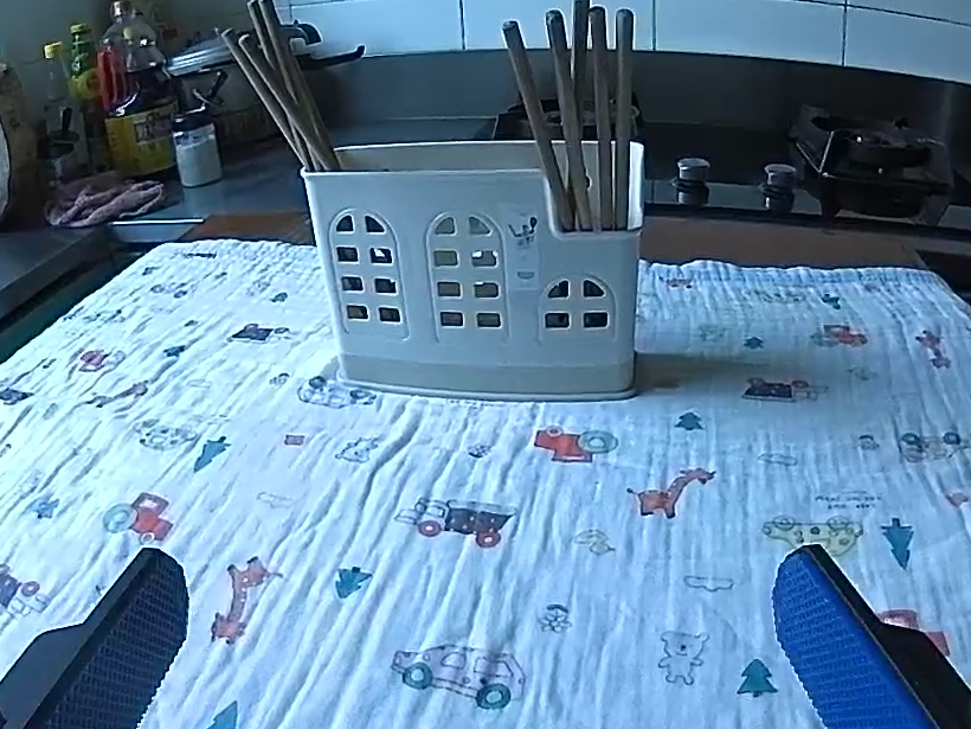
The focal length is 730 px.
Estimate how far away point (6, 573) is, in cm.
31.9
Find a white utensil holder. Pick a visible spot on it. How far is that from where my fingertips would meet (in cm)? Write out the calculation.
Where the fingertips would meet: at (480, 552), depth ≈ 12.9 cm
White utensil holder: at (461, 289), depth ≈ 41.8 cm
Forward = object depth − fingertip depth = 41.8 − 12.9 = 28.9 cm
Right of the fingertips ≈ -0.9 cm
Down from the fingertips ≈ -7.2 cm
Total distance = √(forward² + right² + down²) = √(28.9² + (-0.9)² + (-7.2)²) = 29.8 cm
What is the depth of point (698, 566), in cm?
31.1
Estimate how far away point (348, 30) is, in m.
1.227
